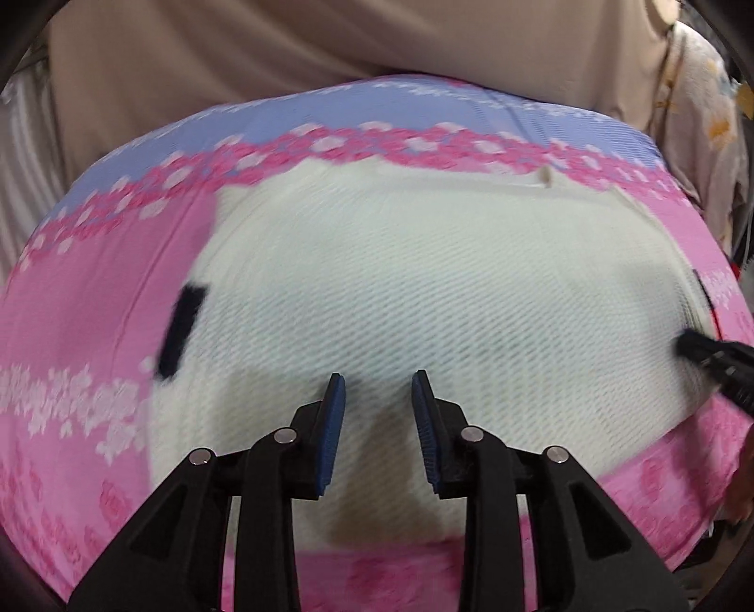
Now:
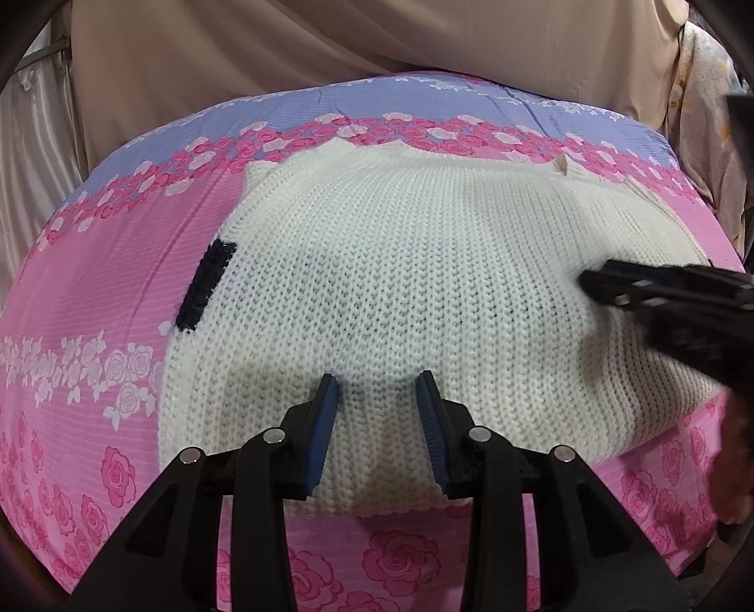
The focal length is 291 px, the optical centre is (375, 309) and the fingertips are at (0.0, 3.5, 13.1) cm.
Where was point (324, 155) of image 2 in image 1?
[298, 176]
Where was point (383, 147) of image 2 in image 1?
[359, 163]
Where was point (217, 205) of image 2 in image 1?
[192, 230]
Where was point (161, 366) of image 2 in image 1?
[147, 404]
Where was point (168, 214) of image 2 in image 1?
[144, 238]
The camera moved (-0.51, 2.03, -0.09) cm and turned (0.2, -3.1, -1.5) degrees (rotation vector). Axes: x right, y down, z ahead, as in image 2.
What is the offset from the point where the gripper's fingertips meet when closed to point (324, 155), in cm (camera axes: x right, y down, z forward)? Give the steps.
In image 1: (298, 176)
Lens distortion: too large to triangulate
Depth ~ 19.8 cm
Right of the camera ~ -3.9 cm
Down from the camera ~ -11.8 cm
From the fingertips = (right, down, depth) - fingertips = (-3.9, -11.8, 19.8) - (0.0, 3.5, 13.1) = (-3.9, -15.3, 6.7) cm
Between the fingers? no
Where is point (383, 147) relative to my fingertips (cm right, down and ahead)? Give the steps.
In image 1: (359, 163)
Lens distortion: too large to triangulate
Depth ~ 23.5 cm
Right of the camera ~ 0.7 cm
Down from the camera ~ -14.8 cm
From the fingertips = (right, down, depth) - fingertips = (0.7, -14.8, 23.5) - (0.0, 3.5, 13.1) = (0.7, -18.3, 10.4) cm
Between the fingers? no
